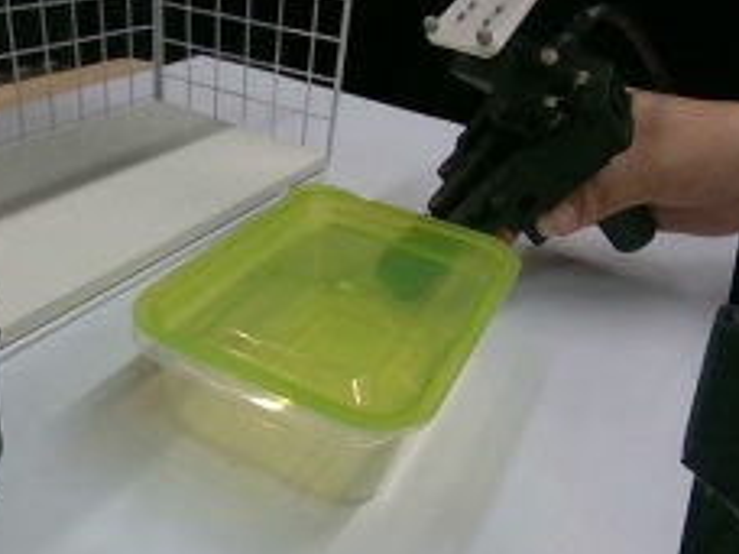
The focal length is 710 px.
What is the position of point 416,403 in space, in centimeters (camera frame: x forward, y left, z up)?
(22.1, -1.4, -3.9)

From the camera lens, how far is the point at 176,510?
0.224 m

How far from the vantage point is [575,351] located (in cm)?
34.6

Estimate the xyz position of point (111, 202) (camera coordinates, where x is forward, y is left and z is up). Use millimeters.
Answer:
(375, 142, 41)

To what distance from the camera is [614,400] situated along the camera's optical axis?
319 millimetres

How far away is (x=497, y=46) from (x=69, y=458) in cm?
23.6

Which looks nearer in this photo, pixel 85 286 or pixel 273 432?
pixel 273 432

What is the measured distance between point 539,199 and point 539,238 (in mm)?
35

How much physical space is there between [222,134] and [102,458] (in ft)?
0.965

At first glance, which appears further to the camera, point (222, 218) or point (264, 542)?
point (222, 218)

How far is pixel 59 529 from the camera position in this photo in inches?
8.23

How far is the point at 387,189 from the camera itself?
1.576 feet

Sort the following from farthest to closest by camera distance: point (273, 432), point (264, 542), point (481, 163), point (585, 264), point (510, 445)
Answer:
point (585, 264) > point (481, 163) > point (510, 445) > point (273, 432) > point (264, 542)

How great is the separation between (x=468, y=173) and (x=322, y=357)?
0.126m

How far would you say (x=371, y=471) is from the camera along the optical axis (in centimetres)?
24.9

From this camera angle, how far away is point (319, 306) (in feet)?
1.099

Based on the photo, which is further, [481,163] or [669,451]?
[481,163]

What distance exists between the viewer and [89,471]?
9.11 inches

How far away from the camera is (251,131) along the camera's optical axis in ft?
1.634

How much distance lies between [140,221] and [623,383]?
0.813ft

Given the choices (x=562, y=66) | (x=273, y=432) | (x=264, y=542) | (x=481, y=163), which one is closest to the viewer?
(x=264, y=542)

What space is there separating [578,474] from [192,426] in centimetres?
14.6

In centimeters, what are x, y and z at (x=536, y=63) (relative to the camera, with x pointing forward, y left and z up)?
(31.7, -7.0, 9.2)
